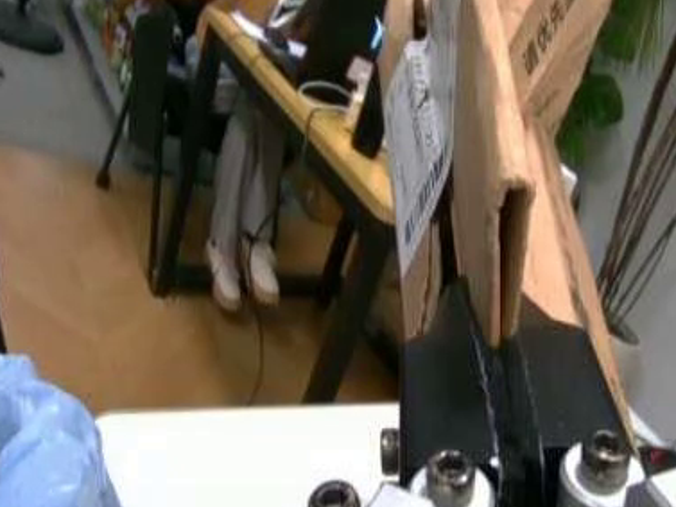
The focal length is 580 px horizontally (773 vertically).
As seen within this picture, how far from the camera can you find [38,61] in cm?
307.4

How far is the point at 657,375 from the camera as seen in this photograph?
2.387m

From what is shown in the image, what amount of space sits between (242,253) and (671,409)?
1855 mm

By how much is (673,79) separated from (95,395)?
227.7 centimetres

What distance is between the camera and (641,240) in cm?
244.6

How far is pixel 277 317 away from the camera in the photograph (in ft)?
7.589

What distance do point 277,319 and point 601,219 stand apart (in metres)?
1.588

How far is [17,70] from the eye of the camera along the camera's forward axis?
289.1 centimetres

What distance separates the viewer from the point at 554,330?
4.63 inches

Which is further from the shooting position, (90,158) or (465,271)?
(90,158)

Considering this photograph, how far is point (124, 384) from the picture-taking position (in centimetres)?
171.3

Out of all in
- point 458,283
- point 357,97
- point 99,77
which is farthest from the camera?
point 99,77

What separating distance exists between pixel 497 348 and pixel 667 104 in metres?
2.600

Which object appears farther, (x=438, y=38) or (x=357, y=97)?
(x=357, y=97)

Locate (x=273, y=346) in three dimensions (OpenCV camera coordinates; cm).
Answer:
(-22.6, 25.6, 215.9)

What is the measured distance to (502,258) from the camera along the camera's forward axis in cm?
11.2

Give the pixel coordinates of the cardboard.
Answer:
(506, 147)

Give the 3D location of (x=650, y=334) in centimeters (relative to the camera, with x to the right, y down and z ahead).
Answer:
(140.5, 26.7, 243.4)
